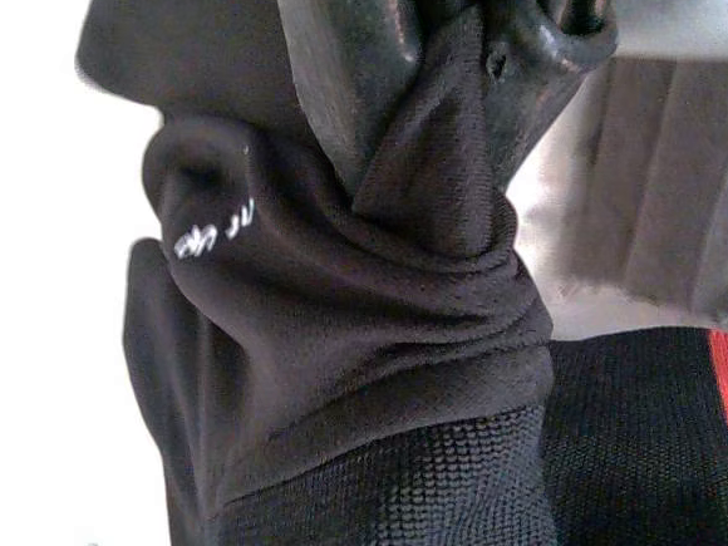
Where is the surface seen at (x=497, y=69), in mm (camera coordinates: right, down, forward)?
(15, -23, 57)

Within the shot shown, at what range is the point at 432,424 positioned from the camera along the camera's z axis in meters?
0.064

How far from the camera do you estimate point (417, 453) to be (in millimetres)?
64

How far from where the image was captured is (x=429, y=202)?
0.062 meters

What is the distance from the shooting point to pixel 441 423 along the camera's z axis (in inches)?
2.51

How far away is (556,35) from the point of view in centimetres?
5.5

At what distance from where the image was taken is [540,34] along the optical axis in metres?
0.055

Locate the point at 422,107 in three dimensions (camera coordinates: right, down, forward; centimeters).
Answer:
(0.7, -1.9, 5.8)

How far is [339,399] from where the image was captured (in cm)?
7.1

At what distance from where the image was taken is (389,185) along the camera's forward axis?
6.3 centimetres

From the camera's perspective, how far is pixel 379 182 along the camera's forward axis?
0.063 metres

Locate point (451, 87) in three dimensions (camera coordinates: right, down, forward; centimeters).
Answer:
(1.0, -2.1, 5.7)
